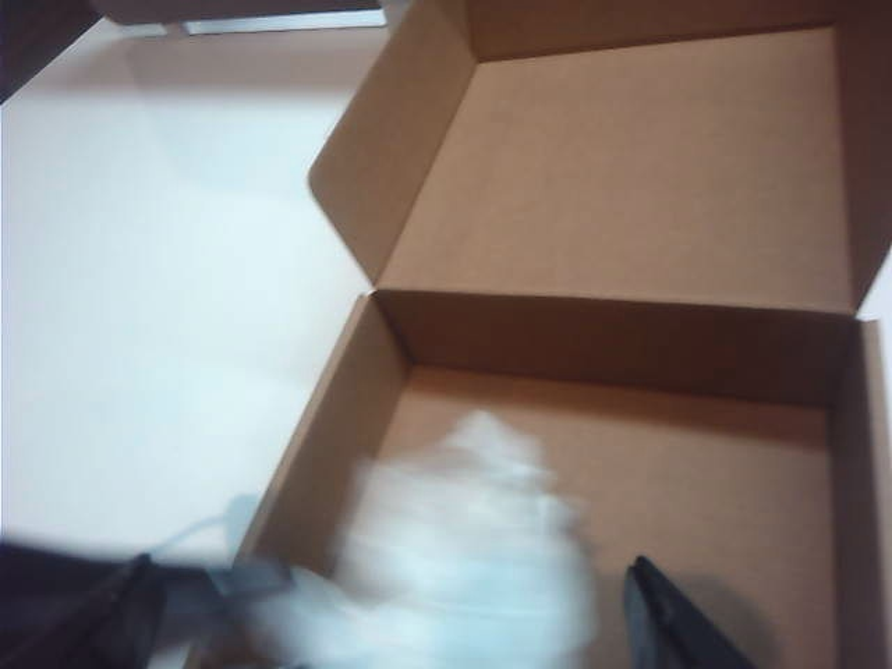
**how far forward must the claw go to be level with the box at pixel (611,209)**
about 203 millimeters

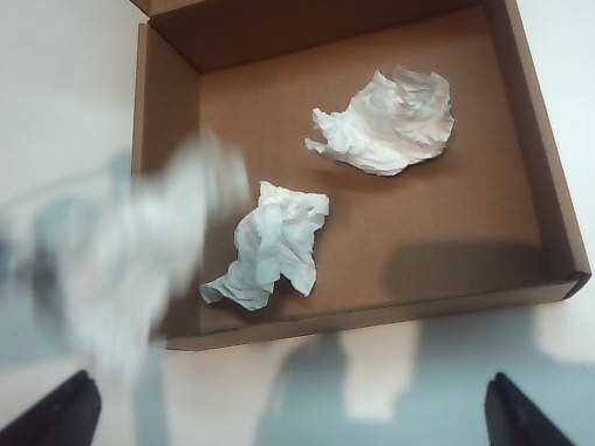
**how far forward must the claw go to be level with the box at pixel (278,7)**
about 253 millimeters

